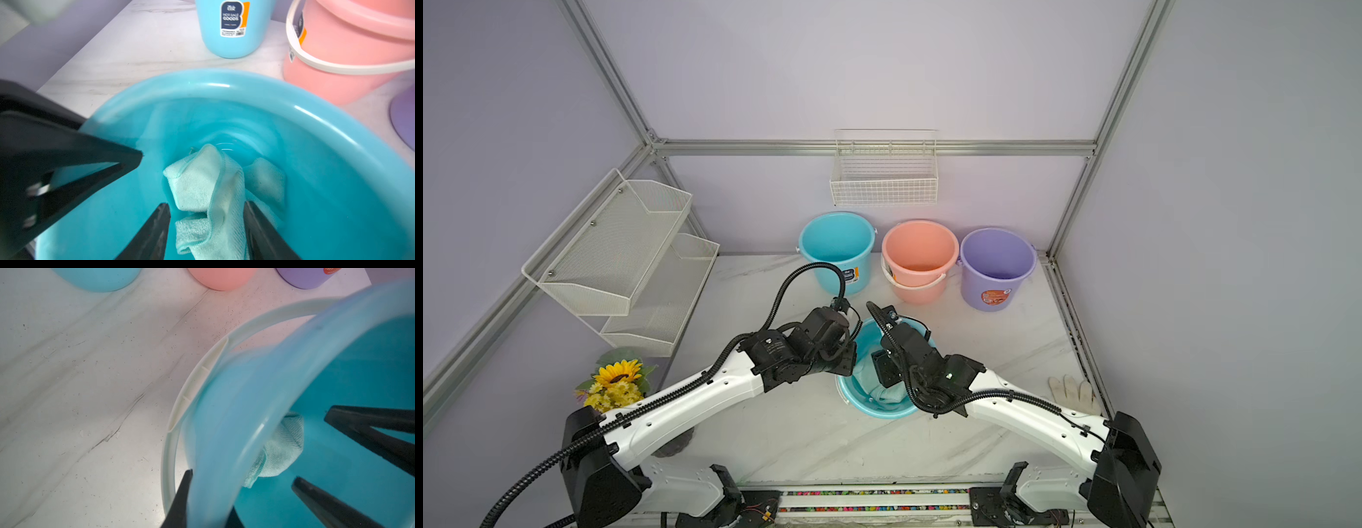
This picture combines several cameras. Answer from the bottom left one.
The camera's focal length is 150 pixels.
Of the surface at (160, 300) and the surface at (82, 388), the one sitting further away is the surface at (160, 300).
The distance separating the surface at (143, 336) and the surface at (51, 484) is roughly 26 cm.
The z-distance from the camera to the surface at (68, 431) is 23 cm.
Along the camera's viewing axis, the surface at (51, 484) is 22 cm out.
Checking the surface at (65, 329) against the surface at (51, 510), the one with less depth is the surface at (51, 510).
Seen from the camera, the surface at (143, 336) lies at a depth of 28 cm.
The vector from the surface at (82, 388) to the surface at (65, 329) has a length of 11 cm.
